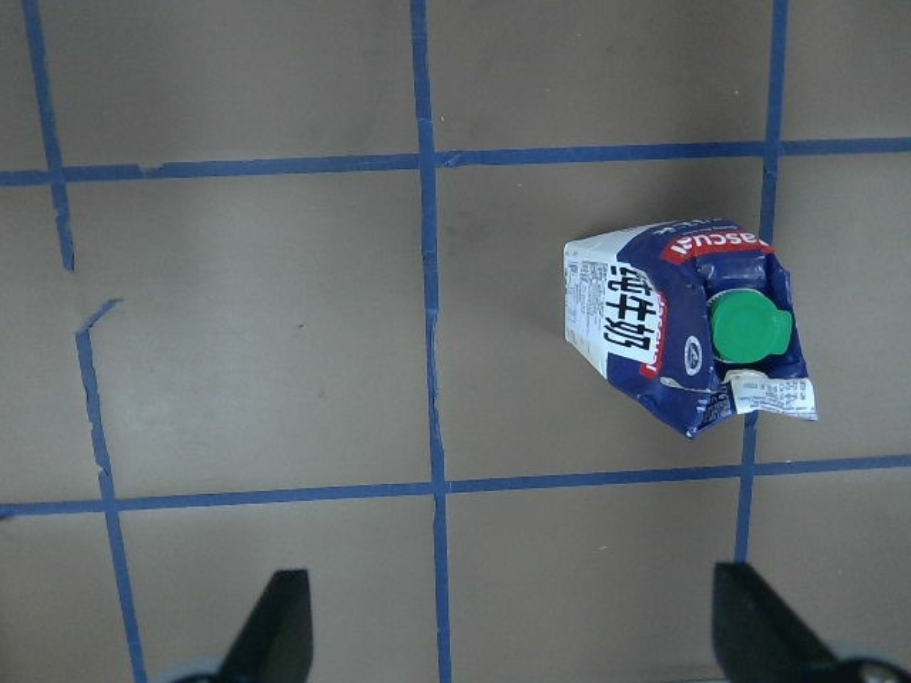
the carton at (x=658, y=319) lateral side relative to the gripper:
Right
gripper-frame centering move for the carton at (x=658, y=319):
Right 8.7 cm, up 5.0 cm
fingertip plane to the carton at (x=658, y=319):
17.6 cm
